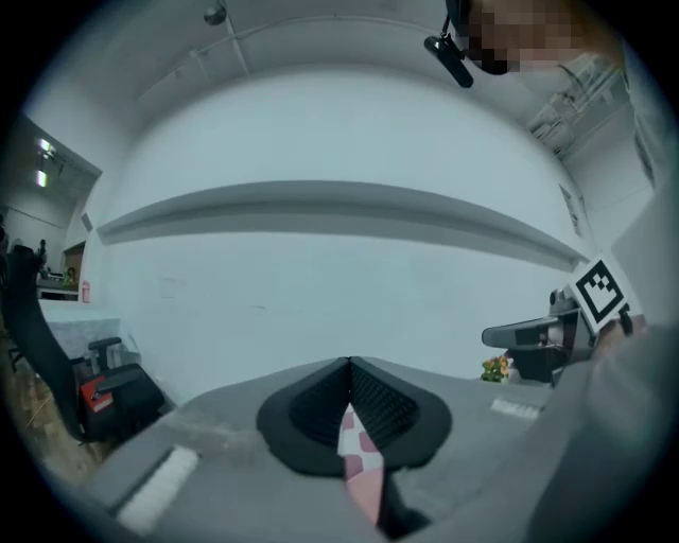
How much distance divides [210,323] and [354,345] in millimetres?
671

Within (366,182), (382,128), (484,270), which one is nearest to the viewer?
(366,182)

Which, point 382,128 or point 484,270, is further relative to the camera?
point 484,270

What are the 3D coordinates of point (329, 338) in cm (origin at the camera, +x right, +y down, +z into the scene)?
(-5.6, 26.2, 61.7)

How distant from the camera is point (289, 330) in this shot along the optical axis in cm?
61.8

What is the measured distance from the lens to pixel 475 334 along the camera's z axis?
0.627m

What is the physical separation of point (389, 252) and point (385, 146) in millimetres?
477

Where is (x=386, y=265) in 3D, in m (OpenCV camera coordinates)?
(0.185, -0.035, 0.668)

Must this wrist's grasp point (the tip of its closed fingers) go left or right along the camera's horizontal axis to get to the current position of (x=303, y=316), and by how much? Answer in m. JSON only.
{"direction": "left", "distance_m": 0.168}

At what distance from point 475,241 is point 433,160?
0.467m

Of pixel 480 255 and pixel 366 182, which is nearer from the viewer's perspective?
pixel 366 182

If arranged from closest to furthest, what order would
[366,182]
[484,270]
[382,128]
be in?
[366,182] < [382,128] < [484,270]

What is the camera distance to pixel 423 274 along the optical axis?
66.6cm

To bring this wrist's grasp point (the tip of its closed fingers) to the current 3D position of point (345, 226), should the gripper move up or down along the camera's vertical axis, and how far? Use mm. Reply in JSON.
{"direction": "up", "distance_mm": 264}

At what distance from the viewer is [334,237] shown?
2.236 ft

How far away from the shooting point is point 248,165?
0.554 m

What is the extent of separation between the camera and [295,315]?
0.628 meters

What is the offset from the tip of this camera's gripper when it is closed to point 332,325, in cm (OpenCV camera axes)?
(-5.2, 15.3, 51.6)

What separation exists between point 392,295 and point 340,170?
0.544 meters

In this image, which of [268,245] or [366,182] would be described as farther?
[268,245]

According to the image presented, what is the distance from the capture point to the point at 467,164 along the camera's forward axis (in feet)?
1.931

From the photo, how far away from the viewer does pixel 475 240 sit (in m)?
0.701

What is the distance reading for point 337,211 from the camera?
2.295 ft

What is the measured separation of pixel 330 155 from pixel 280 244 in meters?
0.433

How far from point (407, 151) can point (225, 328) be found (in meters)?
1.143

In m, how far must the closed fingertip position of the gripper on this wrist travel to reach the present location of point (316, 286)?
0.551

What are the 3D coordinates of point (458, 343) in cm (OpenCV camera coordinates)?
(54.1, 32.5, 62.1)
